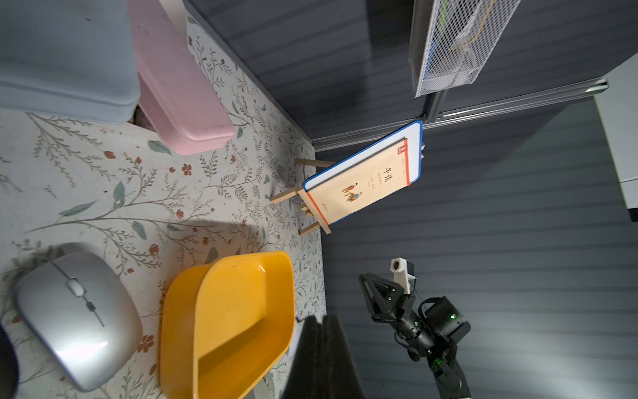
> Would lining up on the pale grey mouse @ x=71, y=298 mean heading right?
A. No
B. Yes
A
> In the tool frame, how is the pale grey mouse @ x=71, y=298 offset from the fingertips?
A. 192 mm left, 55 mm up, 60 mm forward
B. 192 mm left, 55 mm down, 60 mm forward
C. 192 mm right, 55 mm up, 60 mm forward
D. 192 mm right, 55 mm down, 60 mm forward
B
